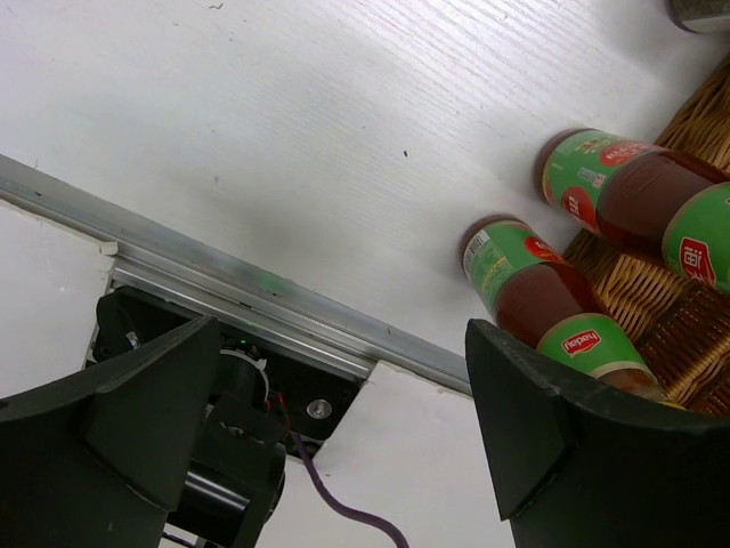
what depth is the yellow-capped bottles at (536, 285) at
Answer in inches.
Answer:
9 inches
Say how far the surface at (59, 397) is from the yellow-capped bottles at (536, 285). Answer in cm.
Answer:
20 centimeters
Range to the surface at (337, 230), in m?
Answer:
0.31 meters
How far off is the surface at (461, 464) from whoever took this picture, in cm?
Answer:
41 centimeters
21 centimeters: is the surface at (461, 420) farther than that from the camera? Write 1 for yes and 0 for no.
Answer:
1
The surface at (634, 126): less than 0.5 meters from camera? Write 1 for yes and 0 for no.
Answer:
1
